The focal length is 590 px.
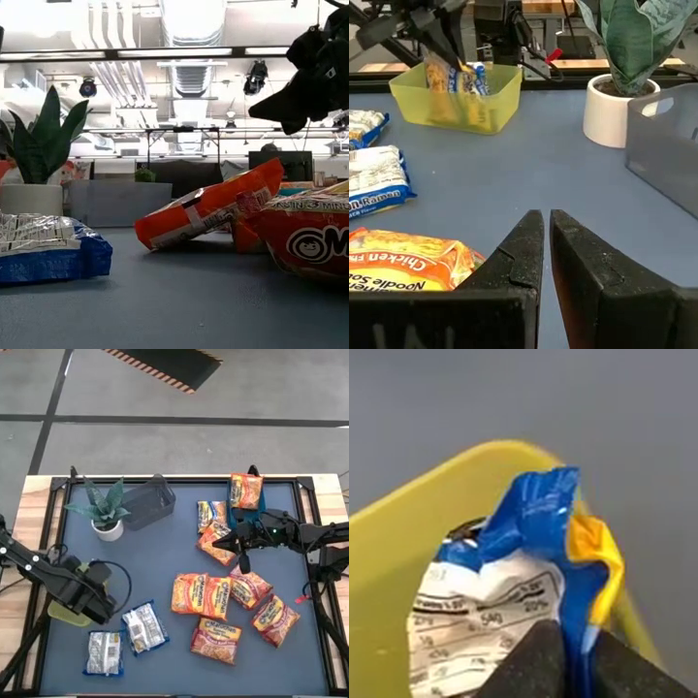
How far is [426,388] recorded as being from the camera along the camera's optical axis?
22.2cm

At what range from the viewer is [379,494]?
0.226 meters

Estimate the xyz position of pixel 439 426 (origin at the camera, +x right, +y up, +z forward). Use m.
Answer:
(-0.031, 0.036, 0.220)

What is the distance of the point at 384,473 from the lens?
22.6cm

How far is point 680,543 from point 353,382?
0.448ft

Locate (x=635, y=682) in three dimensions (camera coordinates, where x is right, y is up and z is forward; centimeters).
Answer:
(1.5, -2.1, 7.9)

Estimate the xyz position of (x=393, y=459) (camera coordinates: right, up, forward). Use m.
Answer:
(-0.049, 0.024, 0.225)

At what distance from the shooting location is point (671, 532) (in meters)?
0.200

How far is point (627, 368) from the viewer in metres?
0.204

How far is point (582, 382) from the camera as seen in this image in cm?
20.8

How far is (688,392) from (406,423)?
10.2 cm

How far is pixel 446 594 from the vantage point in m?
0.112

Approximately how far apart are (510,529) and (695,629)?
0.112 metres

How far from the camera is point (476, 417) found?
0.712ft

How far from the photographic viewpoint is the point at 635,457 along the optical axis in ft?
0.666
